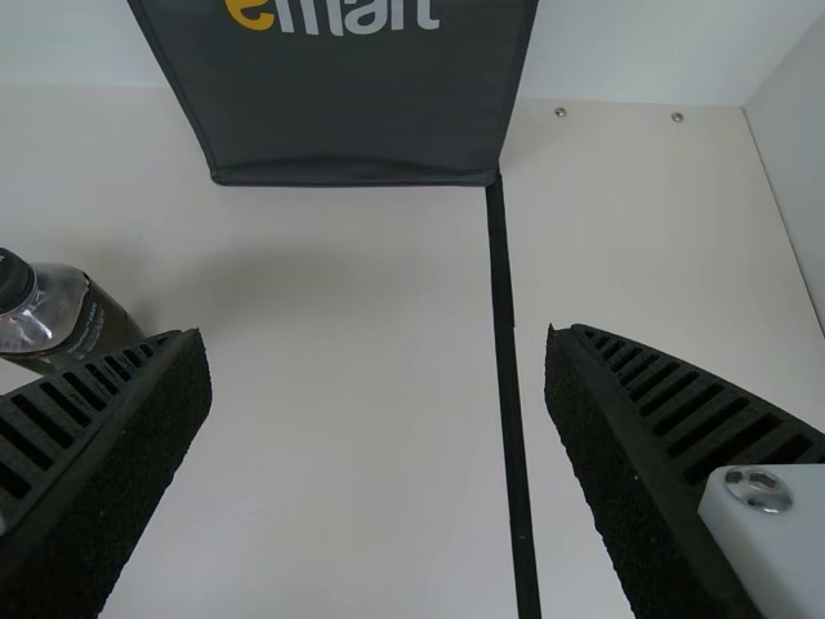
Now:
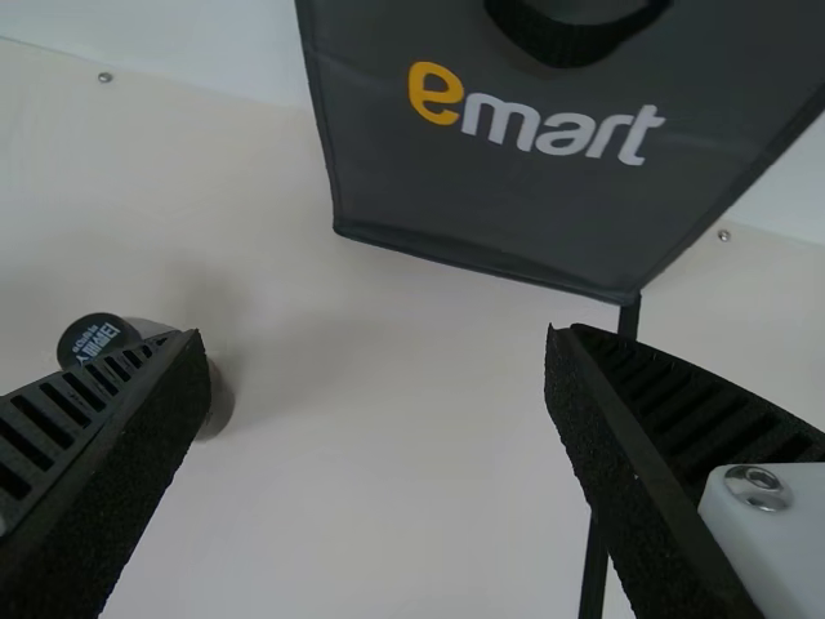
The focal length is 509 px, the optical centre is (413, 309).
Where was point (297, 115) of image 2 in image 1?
[154, 93]
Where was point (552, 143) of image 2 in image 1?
[359, 22]
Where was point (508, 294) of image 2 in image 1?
[384, 199]
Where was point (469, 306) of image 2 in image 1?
[352, 216]
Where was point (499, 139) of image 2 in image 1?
[315, 30]
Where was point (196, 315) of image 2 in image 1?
[97, 284]
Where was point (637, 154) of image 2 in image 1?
[431, 16]
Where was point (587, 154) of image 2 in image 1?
[391, 27]
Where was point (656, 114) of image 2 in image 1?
out of view
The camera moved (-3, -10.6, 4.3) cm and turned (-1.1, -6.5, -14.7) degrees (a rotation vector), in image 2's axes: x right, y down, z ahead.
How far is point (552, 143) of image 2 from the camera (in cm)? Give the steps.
In image 1: (359, 22)
Lens distortion: small
Without the rotation = (359, 22) rotated by (1.1, 6.5, 14.7) degrees = (493, 11)
Disparity in y = 11 − 143 = -132 px
Pixels from centre = 11 − 309 = -298 px
Depth = (focal length × move down − pixels from centre × move ahead) / disparity = (509 × (-10.6) − (-298) × 4.3) / (-132) = (-5395.4 − (-1281.4)) / (-132) = -4114 / (-132) = 31.2 cm
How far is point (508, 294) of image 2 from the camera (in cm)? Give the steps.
In image 1: (384, 199)
Lens distortion: small
Without the rotation = (384, 199) rotated by (1.1, 6.5, 14.7) degrees = (472, 192)
Disparity in y = 192 − 294 = -102 px
Pixels from centre = 192 − 309 = -117 px
Depth = (focal length × move down − pixels from centre × move ahead) / disparity = (509 × (-10.6) − (-117) × 4.3) / (-102) = (-5395.4 − (-503.1)) / (-102) = -4892.3 / (-102) = 48.0 cm
